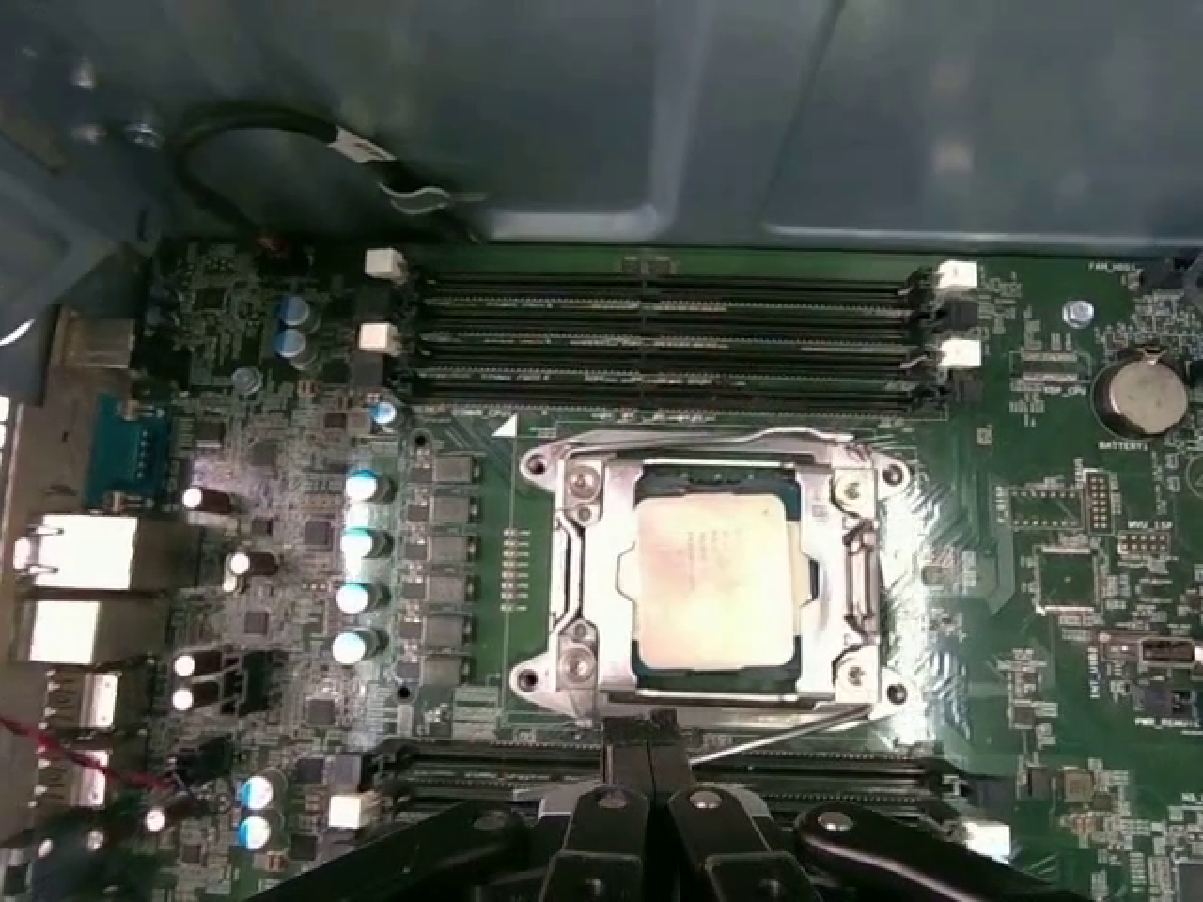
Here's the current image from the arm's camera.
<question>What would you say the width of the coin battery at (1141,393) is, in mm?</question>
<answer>24 millimeters</answer>
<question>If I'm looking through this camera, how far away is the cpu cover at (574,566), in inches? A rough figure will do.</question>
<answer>7 inches</answer>
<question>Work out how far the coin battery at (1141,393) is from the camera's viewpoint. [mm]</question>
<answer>193 millimeters</answer>
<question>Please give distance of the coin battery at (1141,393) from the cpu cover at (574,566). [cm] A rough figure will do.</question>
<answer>16 centimeters</answer>
